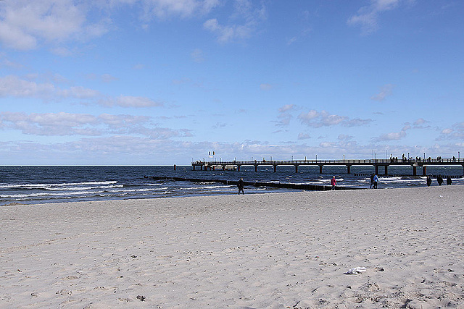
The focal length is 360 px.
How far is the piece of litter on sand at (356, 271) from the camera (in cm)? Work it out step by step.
Endpoints: (344, 274), (366, 268)
Actual size ≈ 33.8 cm
Size in the image = √((366 − 344)² + (274 − 268)²) = 23 px
Distance from the camera = focal length × actual size / size in the image = 360 × 33.8 / 23 = 529.0 cm
